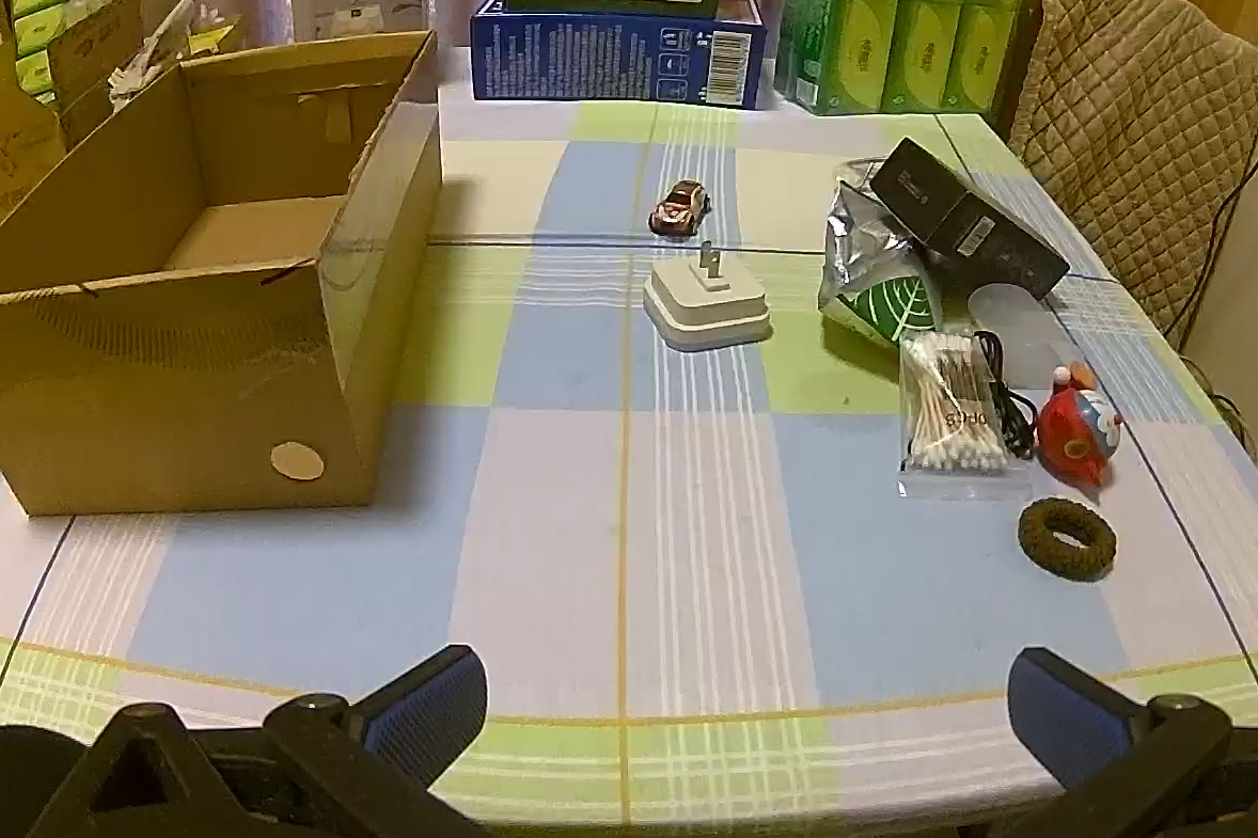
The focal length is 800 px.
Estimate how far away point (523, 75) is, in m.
0.680
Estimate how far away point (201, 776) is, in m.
0.065
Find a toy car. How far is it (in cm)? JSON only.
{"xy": [679, 209], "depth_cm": 53.9}
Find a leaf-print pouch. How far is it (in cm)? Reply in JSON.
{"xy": [877, 277], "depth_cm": 45.9}
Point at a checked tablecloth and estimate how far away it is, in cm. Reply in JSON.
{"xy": [556, 533], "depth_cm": 34.3}
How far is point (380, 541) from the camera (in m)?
0.325
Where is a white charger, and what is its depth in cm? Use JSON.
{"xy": [706, 303], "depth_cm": 44.0}
